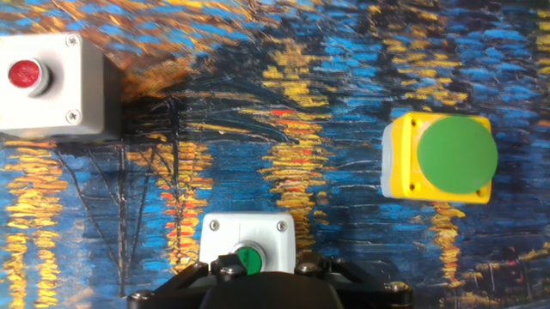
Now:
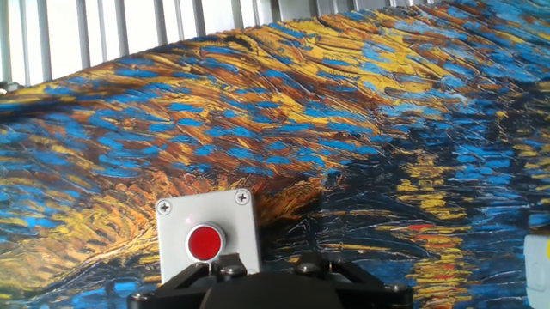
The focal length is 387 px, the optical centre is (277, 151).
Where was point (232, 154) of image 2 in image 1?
[103, 31]
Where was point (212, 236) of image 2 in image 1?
[32, 68]
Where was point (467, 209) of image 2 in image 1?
[329, 98]
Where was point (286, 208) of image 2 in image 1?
[152, 86]
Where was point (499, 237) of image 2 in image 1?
[359, 127]
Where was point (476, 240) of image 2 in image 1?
[335, 129]
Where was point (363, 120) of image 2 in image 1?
[237, 6]
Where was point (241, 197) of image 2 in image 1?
[73, 42]
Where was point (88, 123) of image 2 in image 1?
out of view
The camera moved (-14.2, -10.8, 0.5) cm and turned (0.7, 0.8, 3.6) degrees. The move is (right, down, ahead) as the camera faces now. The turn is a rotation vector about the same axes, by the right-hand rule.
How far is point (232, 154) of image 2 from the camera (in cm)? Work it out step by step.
Same point in image 1: (103, 31)
Lens distortion: small
With the camera's turn undone = (103, 31) rotated by (-0.7, -0.8, -3.6) degrees = (90, 47)
Parallax in x = 90 - 232 = -142 px
Pixels from centre = 90 - 277 = -187 px
Depth = (focal length × move right - pixels from centre × move ahead) / parallax = (387 × (-14.2) - (-187) × 0.5) / (-142) = (-5495.4 - (-93.5)) / (-142) = -5401.9 / (-142) = 38.0 cm
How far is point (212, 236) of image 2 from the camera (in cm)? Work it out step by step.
Same point in image 1: (32, 68)
Lens distortion: small
With the camera's turn undone = (32, 68) rotated by (-0.7, -0.8, -3.6) degrees = (20, 88)
Parallax in x = 20 - 212 = -192 px
Pixels from centre = 20 - 277 = -257 px
Depth = (focal length × move right - pixels from centre × move ahead) / parallax = (387 × (-14.2) - (-257) × 0.5) / (-192) = (-5495.4 - (-128.5)) / (-192) = -5366.9 / (-192) = 28.0 cm
